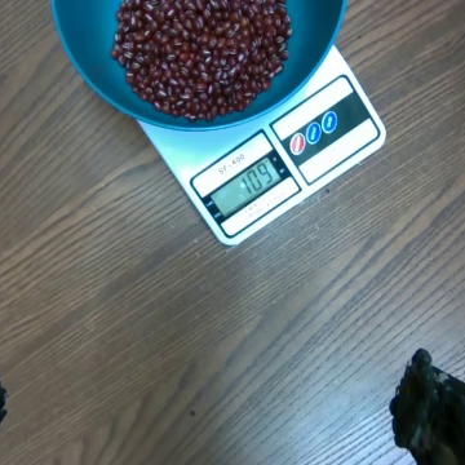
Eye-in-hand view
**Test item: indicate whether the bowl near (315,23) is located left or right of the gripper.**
Right.

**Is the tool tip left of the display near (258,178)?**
Yes.

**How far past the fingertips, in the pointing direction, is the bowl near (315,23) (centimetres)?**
Approximately 22.2 cm.

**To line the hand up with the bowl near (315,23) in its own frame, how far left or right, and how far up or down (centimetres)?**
Right 6.9 cm / up 7.5 cm.

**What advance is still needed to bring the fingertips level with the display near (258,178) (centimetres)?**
Approximately 23.6 cm.

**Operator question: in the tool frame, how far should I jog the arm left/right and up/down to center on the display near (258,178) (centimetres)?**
Right 4.0 cm / down 3.2 cm.

